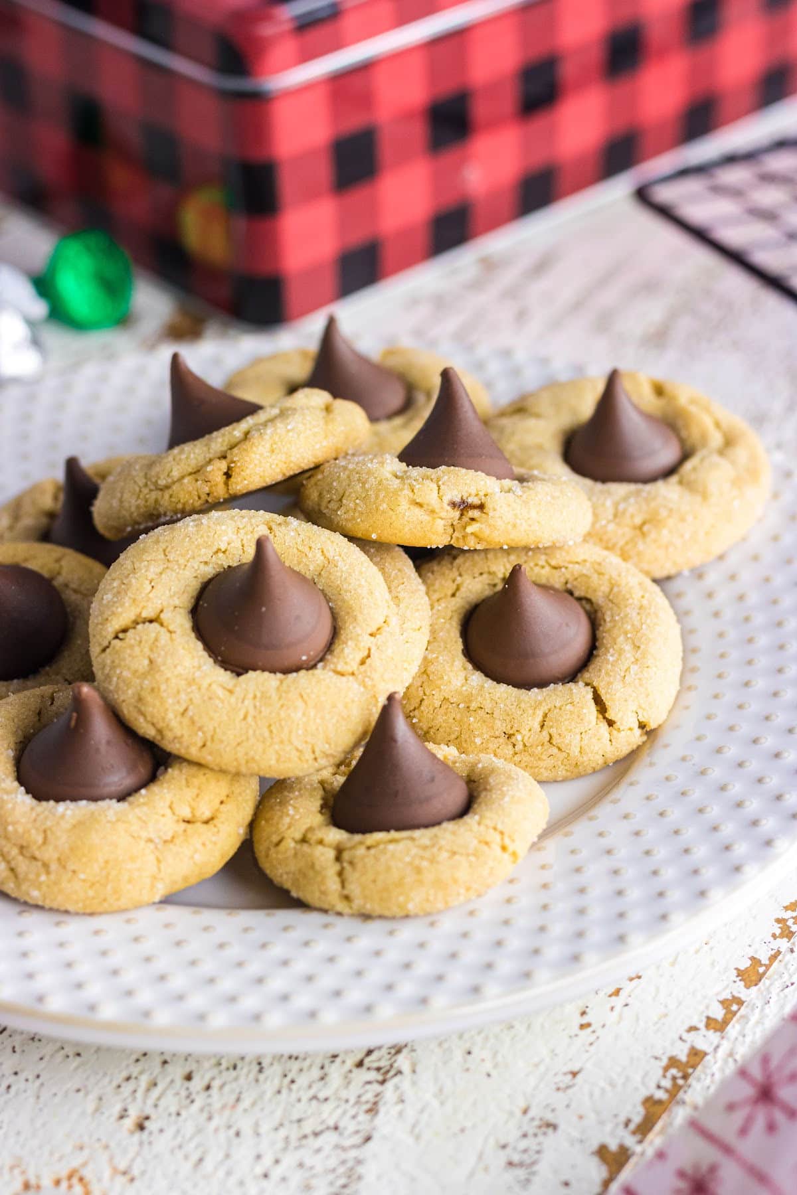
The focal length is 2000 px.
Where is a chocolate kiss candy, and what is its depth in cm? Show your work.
Pixel: (264, 615)
Edges: (198, 600), (333, 633)
Apparent size = sqrt((333 - 198)^2 + (633 - 600)^2) = 139 px
Actual size ≈ 2.1 cm
Depth = focal length * actual size / apparent size = 2000 * 2.1 / 139 = 30.2 cm
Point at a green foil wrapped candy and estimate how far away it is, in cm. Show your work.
Pixel: (88, 280)
Edges: (83, 231), (93, 328)
Apparent size = sqrt((93 - 83)^2 + (328 - 231)^2) = 98 px
Actual size ≈ 2.2 cm
Depth = focal length * actual size / apparent size = 2000 * 2.2 / 98 = 44.9 cm
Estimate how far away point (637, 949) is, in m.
0.286
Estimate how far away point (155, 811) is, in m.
0.299
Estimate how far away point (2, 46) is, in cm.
46.9
